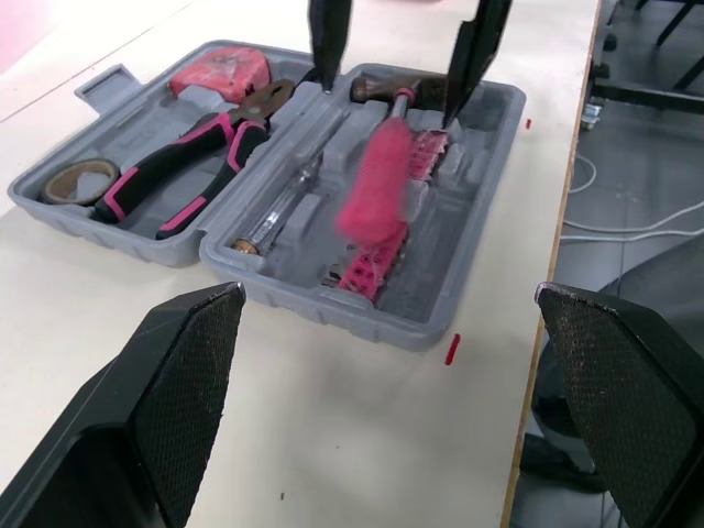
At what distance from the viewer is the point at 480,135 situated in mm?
268

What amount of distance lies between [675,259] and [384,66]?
29.7 cm

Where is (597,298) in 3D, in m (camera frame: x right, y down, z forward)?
(0.048, 0.007, 0.084)

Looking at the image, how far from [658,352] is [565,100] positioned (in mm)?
297

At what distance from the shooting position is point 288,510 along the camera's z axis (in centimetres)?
14.5

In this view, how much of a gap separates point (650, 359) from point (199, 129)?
0.257 metres

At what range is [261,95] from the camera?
0.296 metres

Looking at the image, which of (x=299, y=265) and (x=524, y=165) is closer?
(x=299, y=265)

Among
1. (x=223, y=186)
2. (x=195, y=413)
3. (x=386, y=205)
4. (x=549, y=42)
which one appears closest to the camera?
(x=195, y=413)

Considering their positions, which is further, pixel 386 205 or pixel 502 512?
pixel 386 205

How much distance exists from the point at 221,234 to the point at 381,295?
82mm

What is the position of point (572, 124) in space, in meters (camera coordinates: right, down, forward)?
(0.149, -0.093, 0.293)

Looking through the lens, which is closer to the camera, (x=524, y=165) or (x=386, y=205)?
(x=386, y=205)

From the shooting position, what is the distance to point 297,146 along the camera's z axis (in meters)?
0.253

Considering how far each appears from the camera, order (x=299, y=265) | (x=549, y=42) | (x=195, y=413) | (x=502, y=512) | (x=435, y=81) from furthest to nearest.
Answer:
(x=549, y=42), (x=435, y=81), (x=299, y=265), (x=502, y=512), (x=195, y=413)

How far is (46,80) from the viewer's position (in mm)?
351

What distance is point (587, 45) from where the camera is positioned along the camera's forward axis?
14.22 inches

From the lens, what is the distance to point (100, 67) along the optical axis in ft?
1.192

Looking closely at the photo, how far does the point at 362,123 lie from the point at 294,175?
0.196ft

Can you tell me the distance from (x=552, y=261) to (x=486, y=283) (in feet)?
0.128

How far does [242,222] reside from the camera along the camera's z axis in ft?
0.710

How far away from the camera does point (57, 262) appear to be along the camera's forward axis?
218 mm

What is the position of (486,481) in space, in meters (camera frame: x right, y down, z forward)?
(0.047, 0.077, 0.151)
